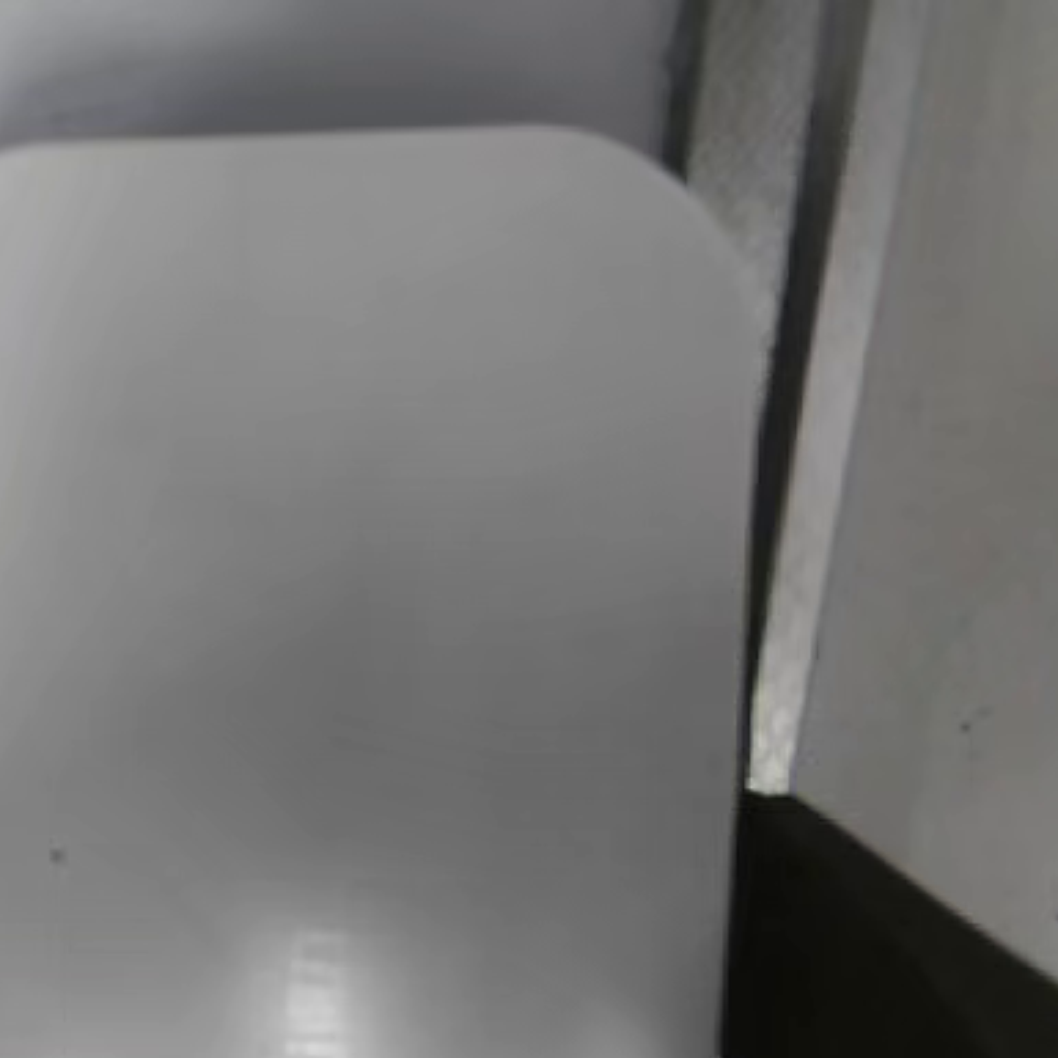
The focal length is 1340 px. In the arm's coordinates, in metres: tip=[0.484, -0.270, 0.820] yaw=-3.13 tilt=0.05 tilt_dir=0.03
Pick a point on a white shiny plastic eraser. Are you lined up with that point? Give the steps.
White shiny plastic eraser: pixel (306, 740)
Spot straight below the gripper: (328, 892)
Gap right in the image ≈ -0.002 m
Gap up in the image ≈ 0.024 m
Image right, in the arm's axes = (cos(yaw), sin(yaw)) = (cos(-3.13), sin(-3.13)) = (-1.000, -0.012)
Image up, in the arm's axes = (-sin(yaw), cos(yaw)) = (0.012, -1.000)
Move = gap right × image right + gap up × image up = -0.002 × (-1.000, -0.012) + 0.024 × (0.012, -1.000) = (0.002, -0.024) m
New position = tip + move = (0.484, -0.270) + (0.002, -0.024) = (0.486, -0.294) m
Distance to move = √(0.002² + (-0.024)²) = 0.024 m
Lined up (within 0.02 m)? 0.024 ≥ 0.02, so no
